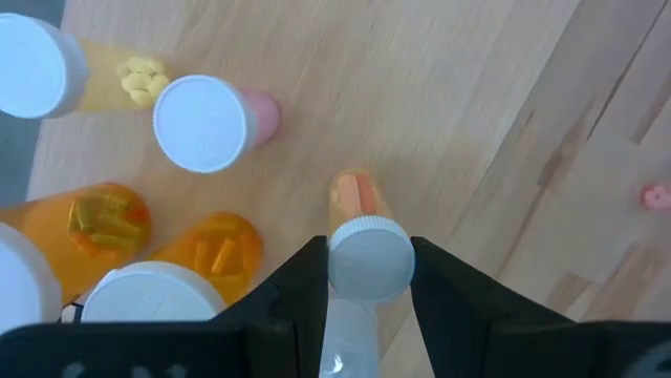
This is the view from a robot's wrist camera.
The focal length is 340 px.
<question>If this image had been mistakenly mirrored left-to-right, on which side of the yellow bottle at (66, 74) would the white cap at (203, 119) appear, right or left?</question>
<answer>left</answer>
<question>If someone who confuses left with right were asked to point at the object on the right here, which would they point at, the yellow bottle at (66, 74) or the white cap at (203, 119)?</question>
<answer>the yellow bottle</answer>
